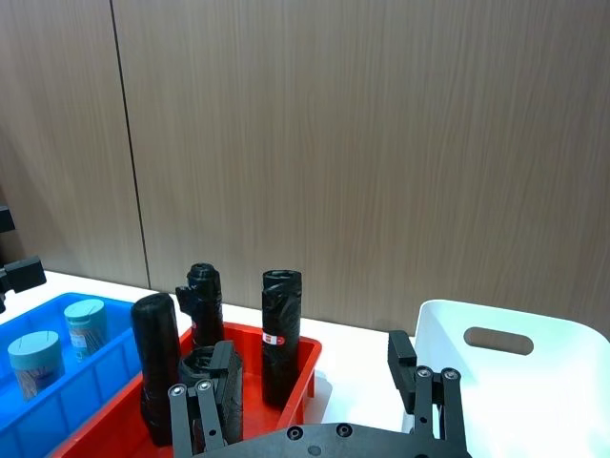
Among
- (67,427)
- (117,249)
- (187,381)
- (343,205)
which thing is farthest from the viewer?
(117,249)

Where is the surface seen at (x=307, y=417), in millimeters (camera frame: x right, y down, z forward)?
(5, 224, 446)

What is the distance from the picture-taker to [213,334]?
46.5 cm

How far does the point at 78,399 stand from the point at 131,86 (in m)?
0.481

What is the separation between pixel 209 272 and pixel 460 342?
13.00 inches

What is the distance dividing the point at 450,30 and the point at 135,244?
63.5 cm

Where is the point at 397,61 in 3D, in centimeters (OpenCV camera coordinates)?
(12.5, -22.2, 49.4)

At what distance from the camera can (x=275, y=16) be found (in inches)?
20.63

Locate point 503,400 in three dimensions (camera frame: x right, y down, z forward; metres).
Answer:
(0.251, 0.214, 0.466)

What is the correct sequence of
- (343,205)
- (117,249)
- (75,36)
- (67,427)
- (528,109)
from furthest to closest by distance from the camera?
(117,249) → (75,36) → (343,205) → (528,109) → (67,427)

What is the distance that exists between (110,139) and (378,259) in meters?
0.517

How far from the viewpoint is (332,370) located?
52.7 centimetres

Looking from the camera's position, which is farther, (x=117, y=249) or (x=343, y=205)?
(x=117, y=249)

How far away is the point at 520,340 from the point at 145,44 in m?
0.736

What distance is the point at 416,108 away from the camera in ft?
1.654

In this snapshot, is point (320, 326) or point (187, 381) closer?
point (187, 381)

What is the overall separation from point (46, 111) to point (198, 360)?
65.1 centimetres

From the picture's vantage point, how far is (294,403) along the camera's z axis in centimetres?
37.1

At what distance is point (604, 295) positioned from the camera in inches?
19.70

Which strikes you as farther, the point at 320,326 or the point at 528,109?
the point at 320,326

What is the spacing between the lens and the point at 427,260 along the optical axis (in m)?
0.563

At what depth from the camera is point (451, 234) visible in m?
0.540

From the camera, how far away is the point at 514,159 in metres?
0.486
